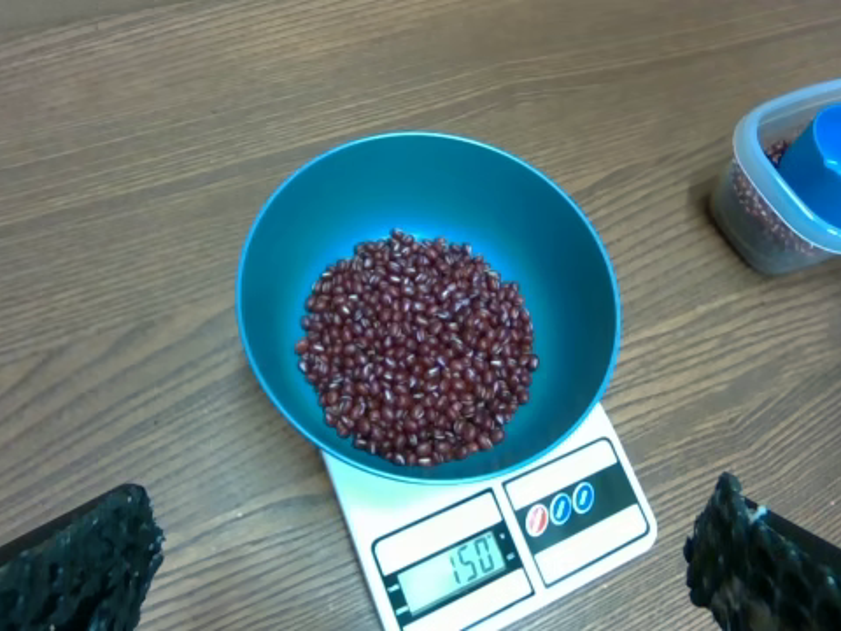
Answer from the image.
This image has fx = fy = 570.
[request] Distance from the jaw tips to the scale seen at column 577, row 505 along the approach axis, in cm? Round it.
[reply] 15 centimetres
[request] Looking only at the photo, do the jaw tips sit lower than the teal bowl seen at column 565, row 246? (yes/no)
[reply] yes
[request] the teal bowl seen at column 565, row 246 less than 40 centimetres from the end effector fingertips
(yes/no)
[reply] yes
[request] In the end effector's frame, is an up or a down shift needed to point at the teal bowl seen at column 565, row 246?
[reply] down
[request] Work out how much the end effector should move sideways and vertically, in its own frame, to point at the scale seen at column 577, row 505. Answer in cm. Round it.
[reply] 7 centimetres right / 15 centimetres down
